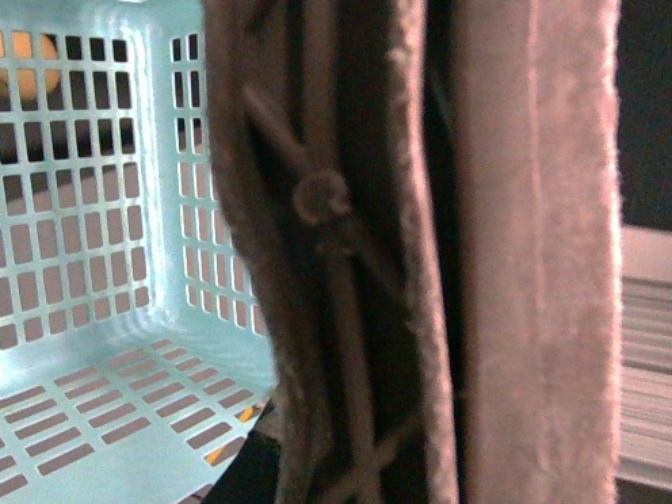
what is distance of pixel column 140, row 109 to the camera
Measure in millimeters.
330mm
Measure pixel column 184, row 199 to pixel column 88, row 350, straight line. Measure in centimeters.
11.3cm
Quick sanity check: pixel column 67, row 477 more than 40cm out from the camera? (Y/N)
N
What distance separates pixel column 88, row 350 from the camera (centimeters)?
33.8cm
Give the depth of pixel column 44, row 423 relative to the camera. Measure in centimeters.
28.1cm
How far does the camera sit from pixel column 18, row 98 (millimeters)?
281mm
